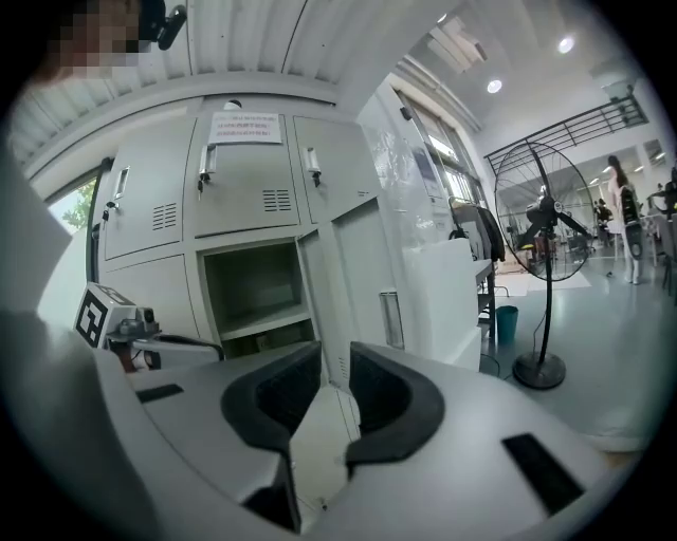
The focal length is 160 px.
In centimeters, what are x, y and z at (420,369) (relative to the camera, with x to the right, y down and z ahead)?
(4.0, 5.0, 6.4)

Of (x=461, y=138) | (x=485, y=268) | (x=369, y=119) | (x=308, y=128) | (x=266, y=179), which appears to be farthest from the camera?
(x=461, y=138)

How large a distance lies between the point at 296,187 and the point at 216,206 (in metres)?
0.21

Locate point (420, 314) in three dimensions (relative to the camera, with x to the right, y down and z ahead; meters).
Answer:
(0.302, 0.174, 0.528)

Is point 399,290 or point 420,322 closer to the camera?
point 399,290

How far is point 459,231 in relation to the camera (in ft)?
5.13

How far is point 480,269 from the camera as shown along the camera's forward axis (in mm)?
924

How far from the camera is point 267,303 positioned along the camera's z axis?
0.71 m

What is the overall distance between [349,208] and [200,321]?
39.7cm

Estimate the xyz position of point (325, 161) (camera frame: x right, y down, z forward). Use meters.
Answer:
(-0.038, -0.339, 0.457)

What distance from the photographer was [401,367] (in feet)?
0.23

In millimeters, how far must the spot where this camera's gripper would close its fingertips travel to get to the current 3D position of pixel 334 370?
359

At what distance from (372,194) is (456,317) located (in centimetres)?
69.9

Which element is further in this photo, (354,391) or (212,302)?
(212,302)

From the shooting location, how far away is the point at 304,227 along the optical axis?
16.09 inches

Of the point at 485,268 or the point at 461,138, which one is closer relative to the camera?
the point at 485,268

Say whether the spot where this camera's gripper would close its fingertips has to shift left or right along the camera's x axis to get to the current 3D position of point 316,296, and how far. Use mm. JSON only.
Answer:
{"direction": "left", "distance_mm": 44}

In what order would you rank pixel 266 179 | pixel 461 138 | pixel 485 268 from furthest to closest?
pixel 461 138 → pixel 485 268 → pixel 266 179

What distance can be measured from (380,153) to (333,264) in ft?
2.24

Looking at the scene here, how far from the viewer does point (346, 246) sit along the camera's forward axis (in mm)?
290

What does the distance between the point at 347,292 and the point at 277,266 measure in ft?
1.79

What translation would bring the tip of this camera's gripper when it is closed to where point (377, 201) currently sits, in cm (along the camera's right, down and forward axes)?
(6.6, -14.9, 11.5)

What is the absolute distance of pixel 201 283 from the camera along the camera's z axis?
295mm

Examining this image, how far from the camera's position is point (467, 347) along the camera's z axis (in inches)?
22.55

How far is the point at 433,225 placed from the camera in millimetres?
862

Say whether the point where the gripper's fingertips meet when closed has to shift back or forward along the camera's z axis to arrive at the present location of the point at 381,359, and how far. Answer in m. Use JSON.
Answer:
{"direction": "back", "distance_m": 0.028}

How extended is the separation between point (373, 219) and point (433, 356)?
0.59 meters
